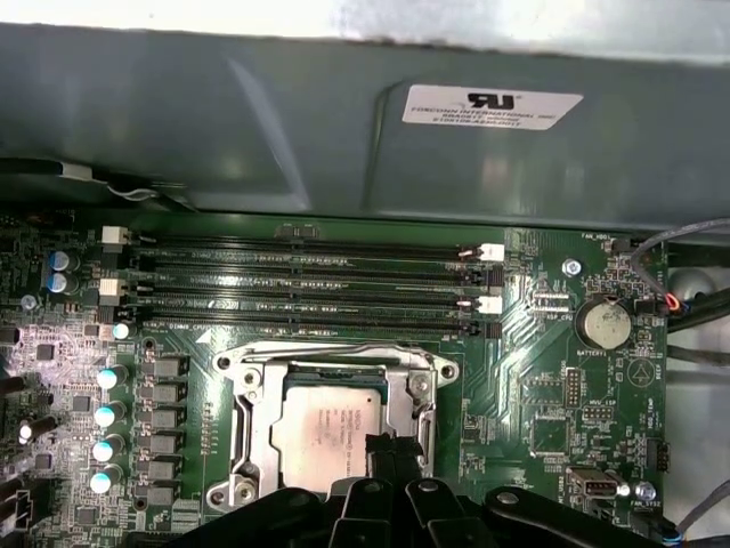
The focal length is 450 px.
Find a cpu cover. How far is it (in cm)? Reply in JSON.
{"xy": [260, 424], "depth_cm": 18.2}
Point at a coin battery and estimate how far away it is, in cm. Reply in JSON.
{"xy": [603, 323], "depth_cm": 18.8}
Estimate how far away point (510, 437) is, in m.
0.191
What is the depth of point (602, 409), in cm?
19.3
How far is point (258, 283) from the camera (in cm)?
18.9
